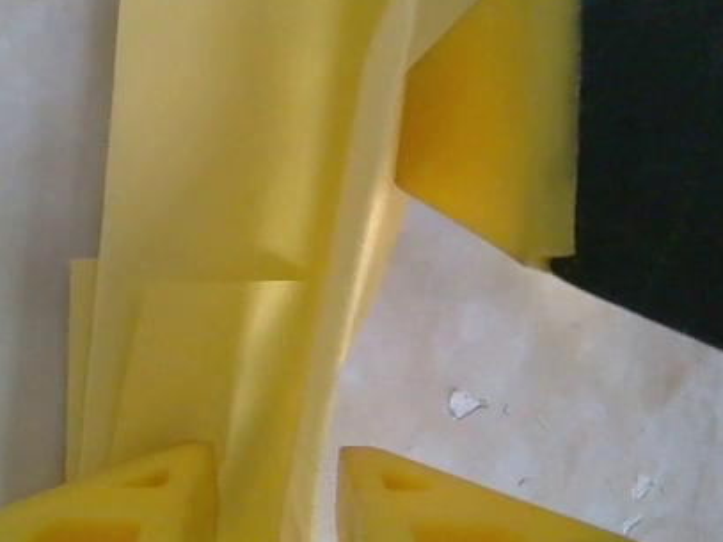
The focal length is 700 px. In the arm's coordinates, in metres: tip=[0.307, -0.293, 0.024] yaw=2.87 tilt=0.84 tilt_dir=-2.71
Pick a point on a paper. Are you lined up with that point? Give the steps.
Paper: at (230, 59)
Going straight down, the gripper lands at: (251, 470)
Offset right in the image ≈ -0.005 m
Offset up in the image ≈ 0.058 m
Image right, in the arm's axes = (cos(yaw), sin(yaw)) = (cos(2.87), sin(2.87)) = (-0.963, 0.268)
Image up, in the arm's axes = (-sin(yaw), cos(yaw)) = (-0.268, -0.963)
Move = offset right × image right + offset up × image up = -0.005 × (-0.963, 0.268) + 0.058 × (-0.268, -0.963) = (-0.011, -0.057) m
New position = tip + move = (0.307, -0.293) + (-0.011, -0.057) = (0.296, -0.350) m
Length of the move = √((-0.011)² + (-0.057)²) = 0.058 m
Lined up (within 0.02 m)? 0.058 ≥ 0.02, so no
